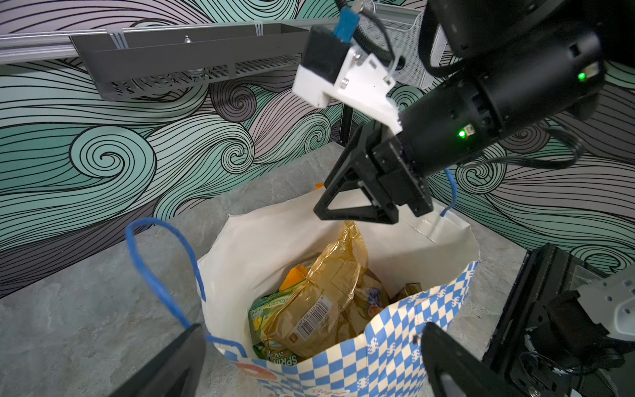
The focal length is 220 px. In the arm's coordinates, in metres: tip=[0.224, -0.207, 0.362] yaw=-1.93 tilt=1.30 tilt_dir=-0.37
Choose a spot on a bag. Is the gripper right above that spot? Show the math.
Bag: at (424, 250)
Going straight down, the gripper lands at: (306, 391)
Gap right in the picture ~ 0.169 m
Gap up in the picture ~ 0.159 m
Picture right, in the arm's axes = (cos(yaw), sin(yaw)) = (cos(-1.93), sin(-1.93)) = (-0.352, -0.936)
Picture up, in the arm's axes = (-sin(yaw), cos(yaw)) = (0.936, -0.352)
Move = gap right * picture right + gap up * picture up = 0.169 * (-0.352, -0.936) + 0.159 * (0.936, -0.352) = (0.089, -0.214) m
Goal = tip + move = (0.224, -0.207) + (0.089, -0.214) = (0.313, -0.421) m
Length of the move = sqrt(0.089**2 + (-0.214)**2) = 0.232 m
Lined up (within 0.02 m)? 0.232 >= 0.02, so no
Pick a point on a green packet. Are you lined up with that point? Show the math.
Green packet: at (270, 350)
Going straight down, the gripper lands at: (306, 391)
Gap right in the picture ~ -0.052 m
Gap up in the picture ~ 0.077 m
Picture right, in the arm's axes = (cos(yaw), sin(yaw)) = (cos(-1.93), sin(-1.93)) = (-0.352, -0.936)
Picture up, in the arm's axes = (-sin(yaw), cos(yaw)) = (0.936, -0.352)
Move = gap right * picture right + gap up * picture up = -0.052 * (-0.352, -0.936) + 0.077 * (0.936, -0.352) = (0.090, 0.022) m
Goal = tip + move = (0.224, -0.207) + (0.090, 0.022) = (0.314, -0.185) m
Length of the move = sqrt(0.090**2 + 0.022**2) = 0.093 m
Lined up (within 0.02 m)? 0.093 >= 0.02, so no
